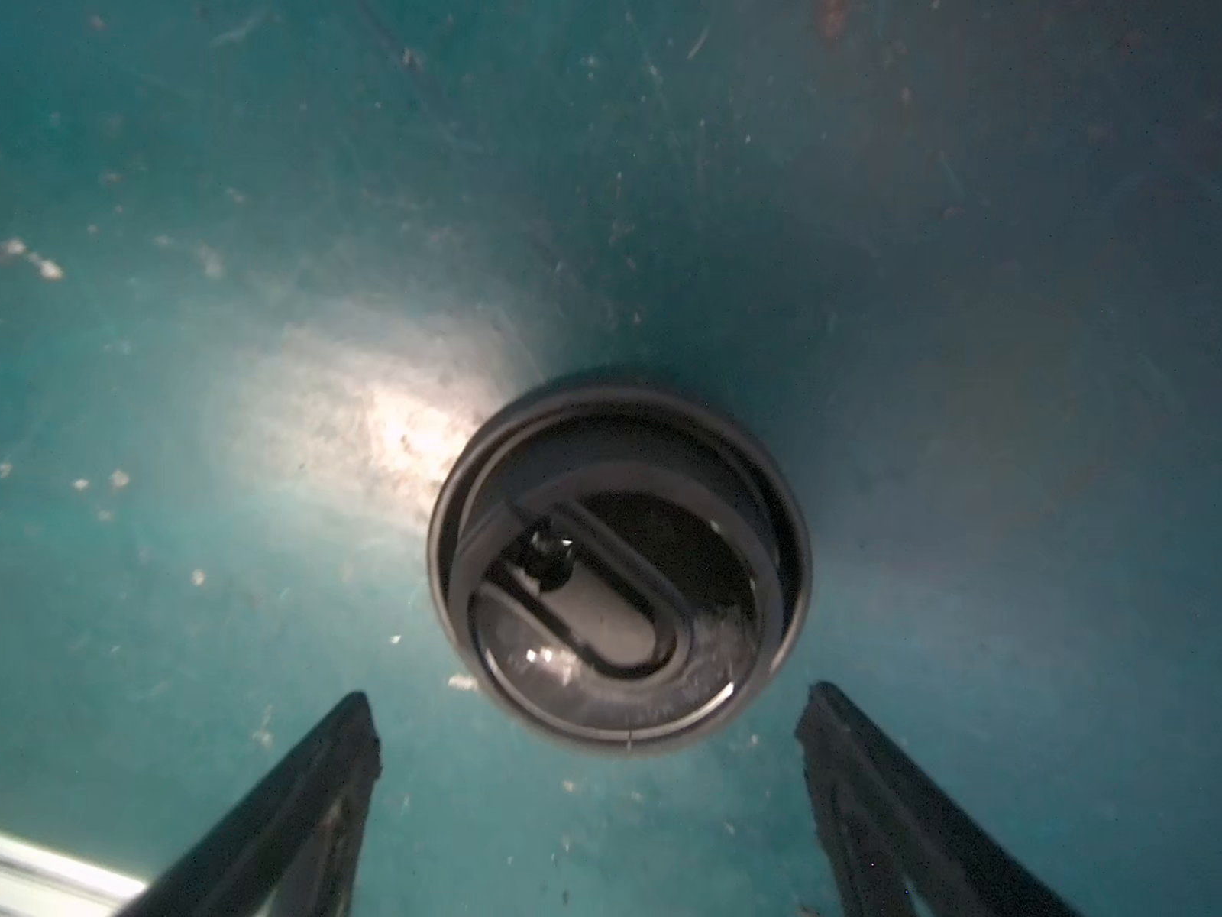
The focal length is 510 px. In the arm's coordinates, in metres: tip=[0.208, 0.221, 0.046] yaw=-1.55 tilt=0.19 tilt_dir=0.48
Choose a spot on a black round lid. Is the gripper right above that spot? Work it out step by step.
Black round lid: pixel (618, 545)
Where the gripper would land: (584, 659)
Error right in the picture ~ 0.007 m
Error up in the picture ~ 0.027 m
Picture right, in the arm's axes = (cos(yaw), sin(yaw)) = (cos(-1.55), sin(-1.55)) = (0.021, -1.000)
Picture up, in the arm's axes = (-sin(yaw), cos(yaw)) = (1.000, 0.021)
Move = error right * picture right + error up * picture up = 0.007 * (0.021, -1.000) + 0.027 * (1.000, 0.021) = (0.027, -0.006) m
New position = tip + move = (0.208, 0.221) + (0.027, -0.006) = (0.235, 0.215) m
Length of the move = sqrt(0.027**2 + (-0.006)**2) = 0.028 m
Lined up (within 0.02 m)? 0.028 >= 0.02, so no
